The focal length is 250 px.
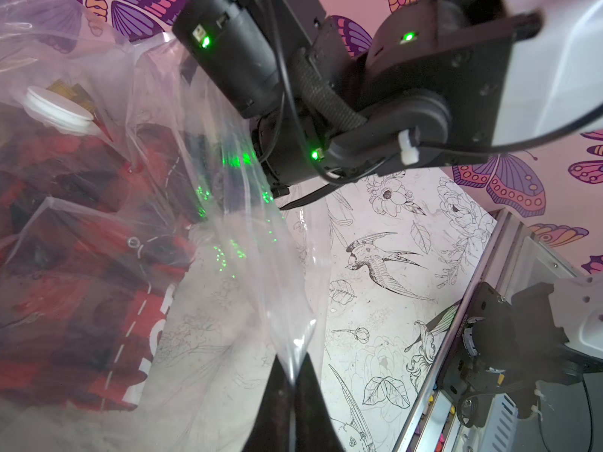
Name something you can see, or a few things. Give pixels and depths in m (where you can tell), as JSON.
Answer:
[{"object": "table", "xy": [375, 304], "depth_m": 0.377}, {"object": "white valve disc", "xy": [55, 109]}]

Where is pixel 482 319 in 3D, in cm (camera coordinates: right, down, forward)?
(27.1, 13.1, 38.8)

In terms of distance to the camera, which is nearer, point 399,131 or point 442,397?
point 399,131

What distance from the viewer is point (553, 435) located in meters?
0.369

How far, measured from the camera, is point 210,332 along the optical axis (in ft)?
0.981

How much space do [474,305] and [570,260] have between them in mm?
303

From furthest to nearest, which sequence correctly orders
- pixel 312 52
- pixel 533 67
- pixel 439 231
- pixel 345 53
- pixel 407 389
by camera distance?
pixel 439 231 > pixel 407 389 > pixel 345 53 > pixel 312 52 > pixel 533 67

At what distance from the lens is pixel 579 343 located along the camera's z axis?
0.249 metres

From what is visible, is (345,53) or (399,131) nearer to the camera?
(399,131)

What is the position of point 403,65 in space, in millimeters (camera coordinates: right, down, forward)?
(46, -67, 113)

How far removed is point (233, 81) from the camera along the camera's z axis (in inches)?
5.31

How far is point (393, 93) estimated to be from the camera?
12.1 centimetres

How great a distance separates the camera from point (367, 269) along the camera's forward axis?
0.400 metres

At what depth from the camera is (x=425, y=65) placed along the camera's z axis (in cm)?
10.9

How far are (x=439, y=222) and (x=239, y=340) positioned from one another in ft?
1.341

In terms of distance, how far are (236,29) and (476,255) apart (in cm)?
52.8

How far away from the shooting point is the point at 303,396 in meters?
0.071

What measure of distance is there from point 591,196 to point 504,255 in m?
0.164
